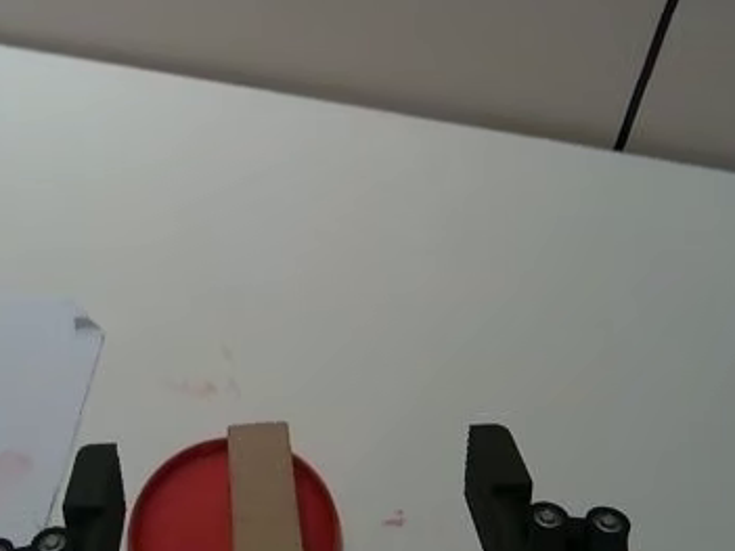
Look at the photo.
depth of the surface at (606, 311)
(in cm) A rough figure will do. Don't use digits. Answer: thirty-five centimetres
How far do you reckon the surface at (606, 311) is from the surface at (392, 218)? (in cm) A rough figure will do. Don't use digits. Answer: ten centimetres
Need depth of the surface at (158, 114) from the camera. (in cm) A rough figure will do. Don't use digits. Answer: thirty-nine centimetres
camera to the surface at (482, 141) distance pls
(in cm) A rough figure will do. Don't use digits. Answer: forty-one centimetres
Give the 3D distance separating the surface at (103, 189) and the surface at (625, 112). (in cm) A rough figure will do. Don't use digits. Answer: twenty-six centimetres
I want to know how far the surface at (482, 141) is from the surface at (158, 114). (in cm) A rough figure will do. Don't use digits. Answer: sixteen centimetres
Tell me how far into the scene the surface at (392, 218) sits, measured from the camera. (in cm) A rough figure will do. Don't use digits. Answer: thirty-seven centimetres
Estimate the camera's range to the surface at (103, 189). (in cm) A rough figure will do. Don't use digits. Answer: thirty-five centimetres
